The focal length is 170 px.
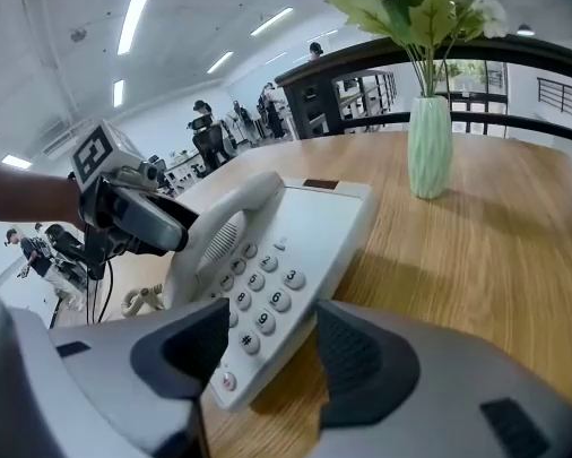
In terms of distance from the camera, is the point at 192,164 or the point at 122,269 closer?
the point at 122,269

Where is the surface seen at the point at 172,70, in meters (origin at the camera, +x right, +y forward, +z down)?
(-3.193, 3.092, -4.560)

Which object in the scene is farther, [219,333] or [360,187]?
[360,187]

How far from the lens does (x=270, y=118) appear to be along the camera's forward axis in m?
3.992

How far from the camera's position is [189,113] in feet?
13.135

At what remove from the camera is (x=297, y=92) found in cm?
54.8

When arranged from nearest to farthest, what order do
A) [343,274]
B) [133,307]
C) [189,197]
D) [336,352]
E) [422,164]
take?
[336,352], [343,274], [422,164], [133,307], [189,197]

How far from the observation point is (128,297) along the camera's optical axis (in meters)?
0.210

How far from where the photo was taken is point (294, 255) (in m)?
0.134

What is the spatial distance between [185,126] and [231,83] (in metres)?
2.098

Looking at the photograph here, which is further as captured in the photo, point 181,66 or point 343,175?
point 181,66

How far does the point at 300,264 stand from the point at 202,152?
244.1 centimetres

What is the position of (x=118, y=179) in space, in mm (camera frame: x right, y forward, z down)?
(-182, 130, -52)

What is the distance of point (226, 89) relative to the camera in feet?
14.577

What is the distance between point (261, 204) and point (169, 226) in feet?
0.318

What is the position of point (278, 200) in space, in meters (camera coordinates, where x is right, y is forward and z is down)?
(-0.008, 0.181, -0.030)

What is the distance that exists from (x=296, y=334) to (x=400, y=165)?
0.317m

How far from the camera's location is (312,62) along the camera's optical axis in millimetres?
417

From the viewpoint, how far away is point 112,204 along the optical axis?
0.119 metres

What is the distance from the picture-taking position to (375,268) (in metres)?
0.159

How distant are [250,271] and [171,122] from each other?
5.828 metres

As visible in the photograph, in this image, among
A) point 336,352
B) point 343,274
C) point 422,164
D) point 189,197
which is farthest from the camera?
point 189,197

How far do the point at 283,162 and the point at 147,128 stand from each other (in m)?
5.515
